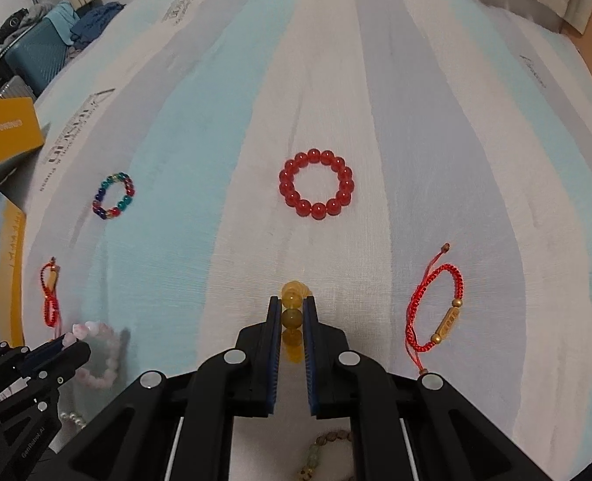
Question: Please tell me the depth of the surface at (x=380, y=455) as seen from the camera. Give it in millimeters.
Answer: The surface at (x=380, y=455) sits about 40 mm away.

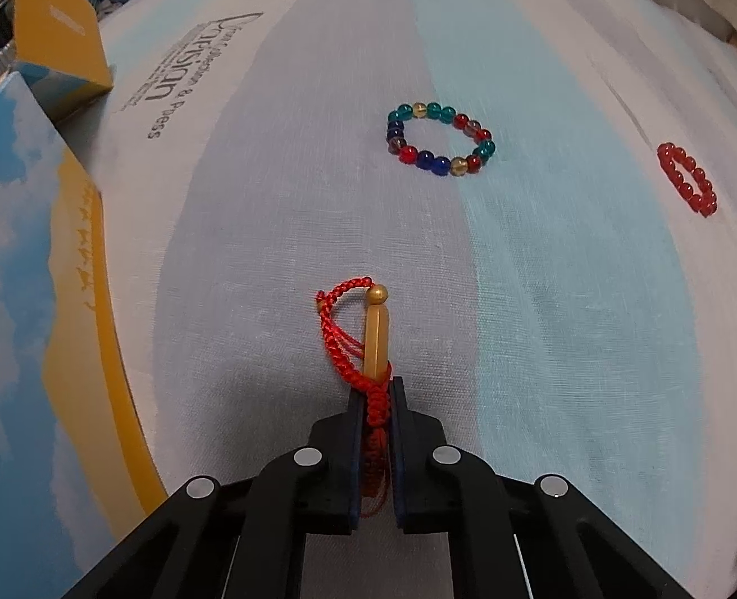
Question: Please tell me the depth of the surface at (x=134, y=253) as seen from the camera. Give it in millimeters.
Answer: The surface at (x=134, y=253) sits about 156 mm away.

